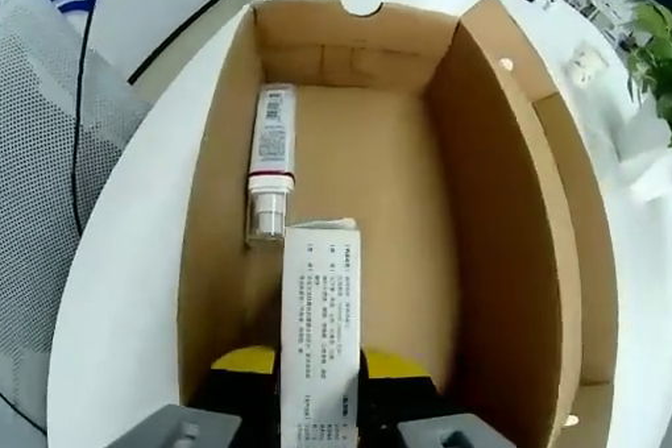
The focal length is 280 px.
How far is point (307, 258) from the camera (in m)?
0.096
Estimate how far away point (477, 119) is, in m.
0.153
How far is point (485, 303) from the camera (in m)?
0.143
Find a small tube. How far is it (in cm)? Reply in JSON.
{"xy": [272, 154], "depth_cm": 16.8}
